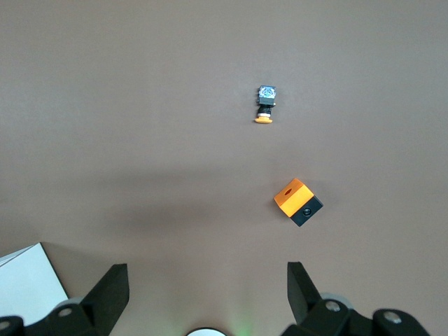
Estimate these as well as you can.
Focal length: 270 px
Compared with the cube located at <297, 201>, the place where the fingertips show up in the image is lower.
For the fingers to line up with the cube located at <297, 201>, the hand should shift 16.6 cm right.
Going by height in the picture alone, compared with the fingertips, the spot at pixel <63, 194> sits higher.
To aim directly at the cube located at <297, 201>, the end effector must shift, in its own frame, down.
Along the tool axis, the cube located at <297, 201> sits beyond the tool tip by 40.5 cm.
